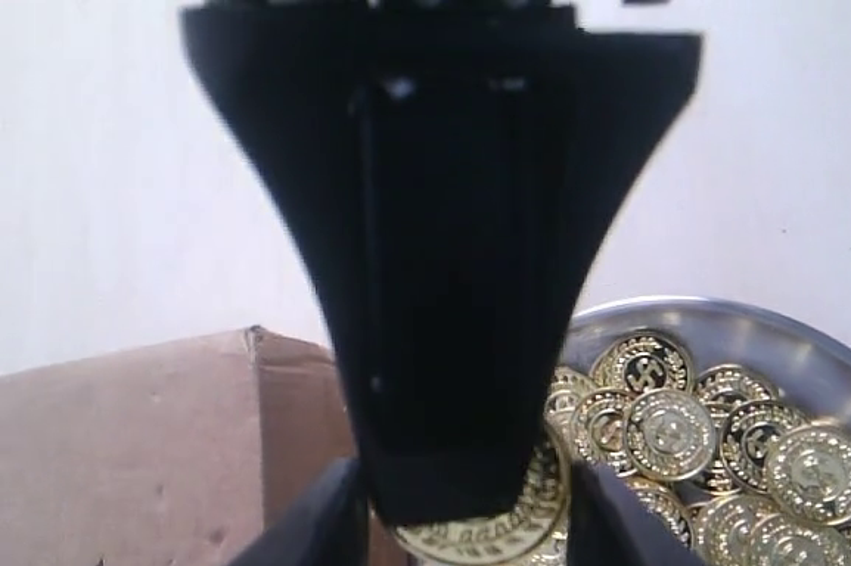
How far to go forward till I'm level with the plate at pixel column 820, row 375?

14 cm

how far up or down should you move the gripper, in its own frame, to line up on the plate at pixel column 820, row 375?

down by 4 cm

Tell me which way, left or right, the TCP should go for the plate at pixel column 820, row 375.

right

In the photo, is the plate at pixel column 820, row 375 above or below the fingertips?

above

